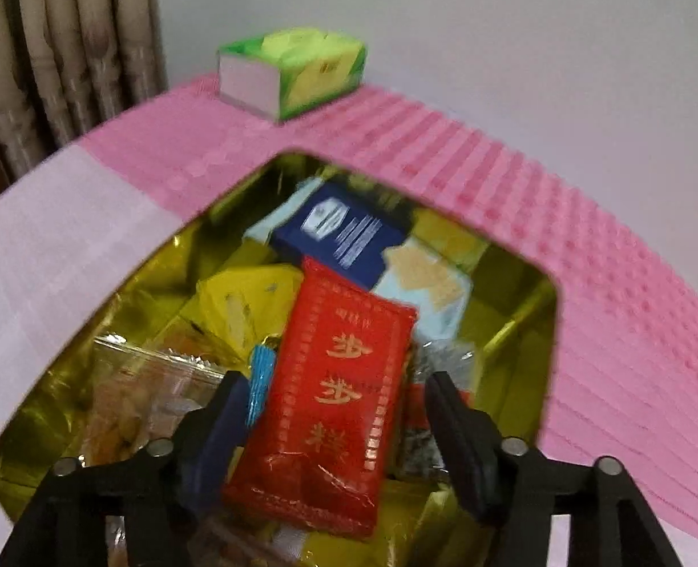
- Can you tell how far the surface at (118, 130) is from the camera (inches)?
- 10.9 in
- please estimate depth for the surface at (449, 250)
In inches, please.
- 7.4 in
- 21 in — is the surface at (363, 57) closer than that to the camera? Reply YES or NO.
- YES
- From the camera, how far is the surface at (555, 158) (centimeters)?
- 32.3 cm
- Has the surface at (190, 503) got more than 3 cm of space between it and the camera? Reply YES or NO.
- YES
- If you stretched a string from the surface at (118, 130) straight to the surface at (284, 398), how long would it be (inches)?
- 13.0 in
